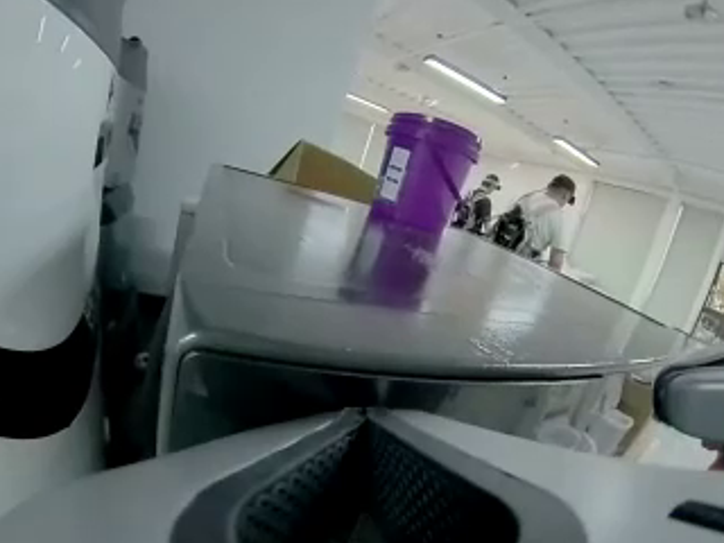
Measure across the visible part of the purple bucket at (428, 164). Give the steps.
Actual size ≈ 13.8 cm
Opposite edges: (382, 164), (464, 181)
Size in the image = sqrt((464 - 382)^2 + (181 - 164)^2) = 84 px
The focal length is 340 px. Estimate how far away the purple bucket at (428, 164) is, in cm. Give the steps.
Distance = focal length * actual size / size in the image = 340 * 13.8 / 84 = 55.9 cm
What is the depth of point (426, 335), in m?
0.128
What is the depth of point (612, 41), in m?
2.216
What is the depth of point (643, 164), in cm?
414.6
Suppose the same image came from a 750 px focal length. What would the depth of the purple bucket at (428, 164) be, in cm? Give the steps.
Distance = focal length * actual size / size in the image = 750 * 13.8 / 84 = 123.2 cm
